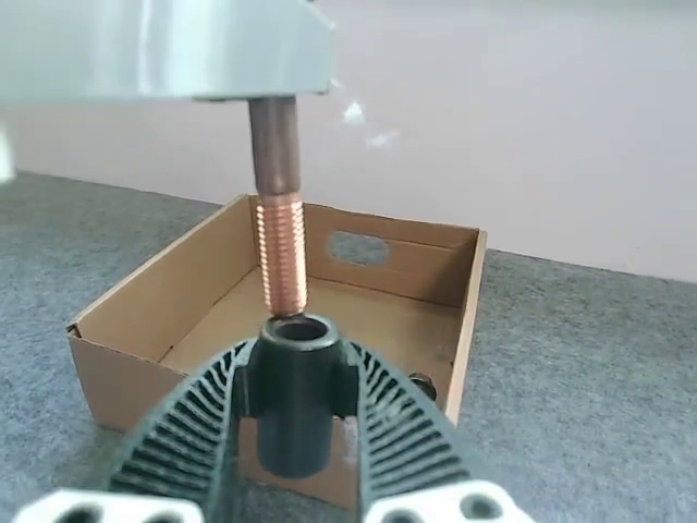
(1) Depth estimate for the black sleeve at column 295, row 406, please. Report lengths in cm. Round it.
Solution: about 11cm
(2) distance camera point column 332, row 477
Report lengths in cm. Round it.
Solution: about 22cm
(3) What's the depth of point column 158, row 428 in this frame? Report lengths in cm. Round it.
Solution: about 9cm
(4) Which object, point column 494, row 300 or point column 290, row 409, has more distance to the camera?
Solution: point column 494, row 300
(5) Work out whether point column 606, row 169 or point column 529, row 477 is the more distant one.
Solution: point column 606, row 169
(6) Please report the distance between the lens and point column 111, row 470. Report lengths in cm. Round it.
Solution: about 8cm
